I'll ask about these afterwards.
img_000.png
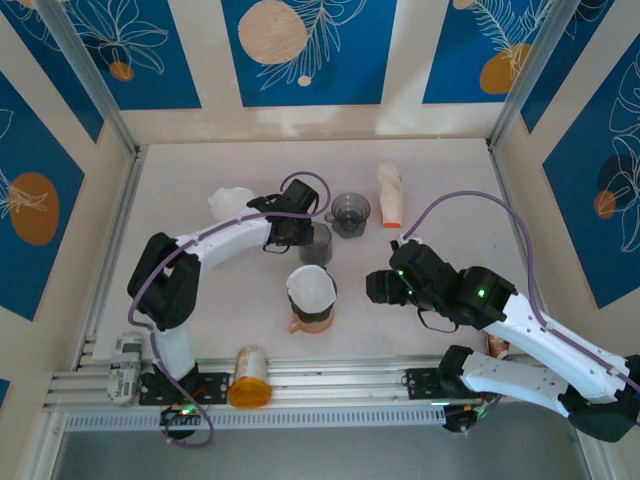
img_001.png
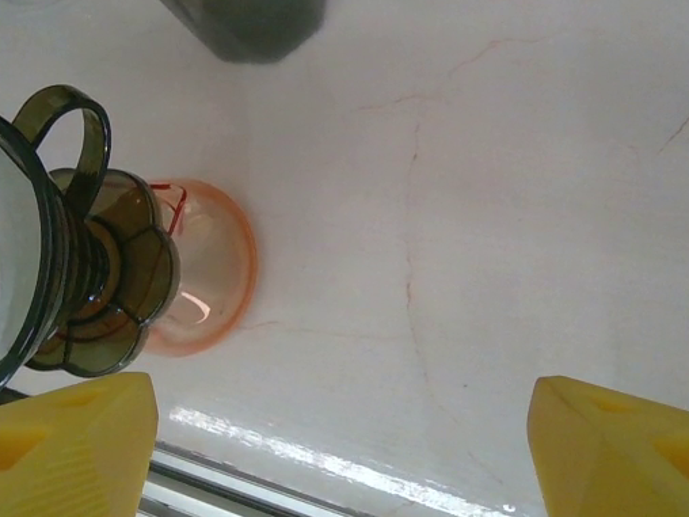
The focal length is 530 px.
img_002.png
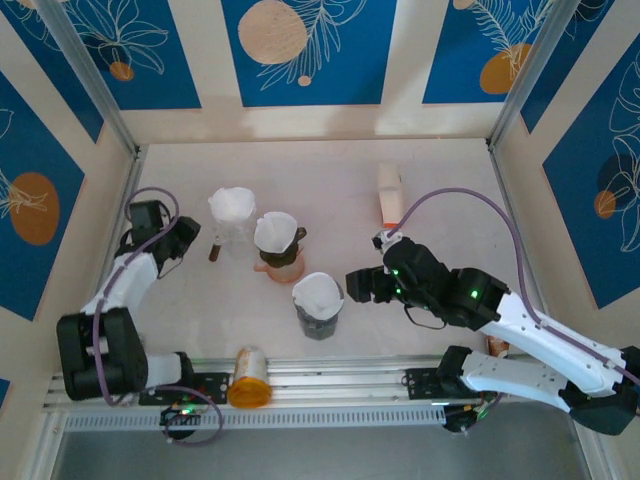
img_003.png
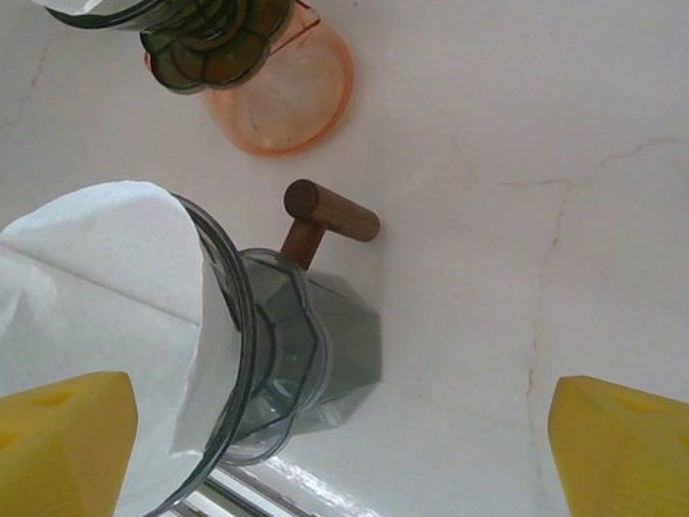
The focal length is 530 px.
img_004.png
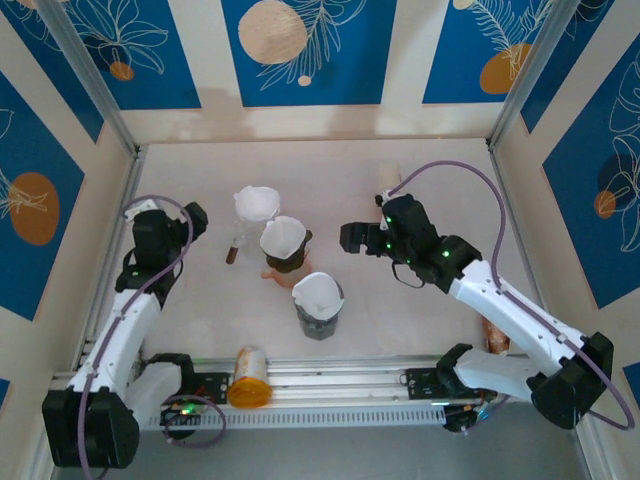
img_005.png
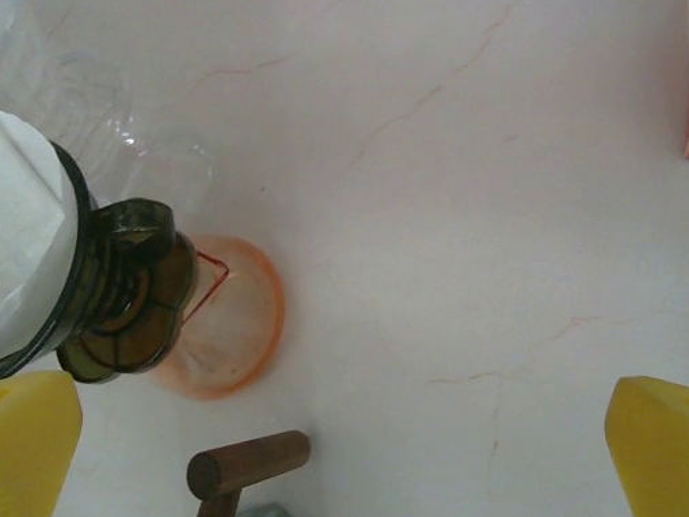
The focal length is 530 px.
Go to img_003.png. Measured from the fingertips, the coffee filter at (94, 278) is 11.8 centimetres away.
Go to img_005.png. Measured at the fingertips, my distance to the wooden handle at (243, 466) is 17.1 centimetres.
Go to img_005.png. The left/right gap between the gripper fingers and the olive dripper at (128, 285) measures 10.2 centimetres left.
